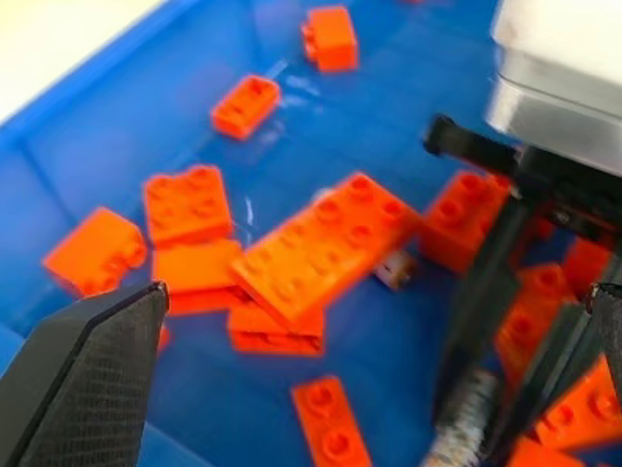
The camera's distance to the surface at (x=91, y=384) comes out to 0.071 metres.
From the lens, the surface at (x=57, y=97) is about 0.203 metres away.
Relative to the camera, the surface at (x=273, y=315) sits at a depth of 0.194 metres.
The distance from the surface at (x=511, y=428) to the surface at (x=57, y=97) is 0.173 metres.
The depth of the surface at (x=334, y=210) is 0.211 metres.
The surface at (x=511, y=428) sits 0.166 metres from the camera.
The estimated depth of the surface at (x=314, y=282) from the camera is 0.194 metres.
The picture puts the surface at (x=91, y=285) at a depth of 0.212 metres.
